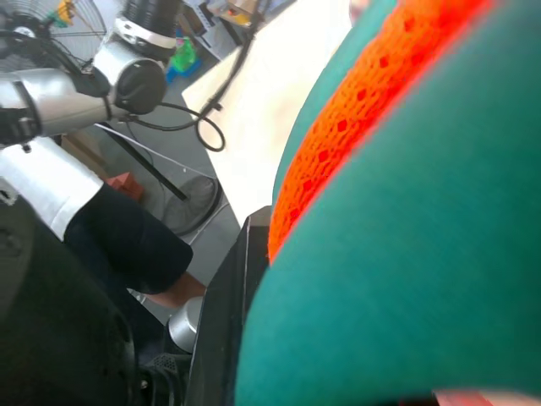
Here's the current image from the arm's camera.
Input: Do you think pixel <341, 187> or pixel <237, 176> is closer to the camera? Use a full sentence.
Output: Between pixel <341, 187> and pixel <237, 176>, the one closer to the camera is pixel <341, 187>.
Input: how far apart pixel <361, 386> and pixel <341, 187>
A rough figure will do. Use a full sentence.
Output: The real-world distance between pixel <361, 386> and pixel <341, 187> is approximately 33 mm.
Input: Pixel <69, 110> or pixel <361, 386>: which one is nearer the camera? Use a full sentence.
Output: Weighing pixel <69, 110> against pixel <361, 386> for camera distance, the nearer is pixel <361, 386>.
Input: distance camera pixel <47, 118>
A rough figure will do. Use a full sentence.
Output: The estimated depth of pixel <47, 118> from the camera is 334 mm.
Input: Tell me the distance from the viewpoint to pixel <536, 342>. A rough figure will do. Use a full sentence.
Output: In this image, the depth of pixel <536, 342> is roughly 48 mm.
Input: What's the depth of pixel <220, 375> in this frame? A rough figure will do. Use a full sentence.
Output: In camera coordinates, pixel <220, 375> has a depth of 61 mm.
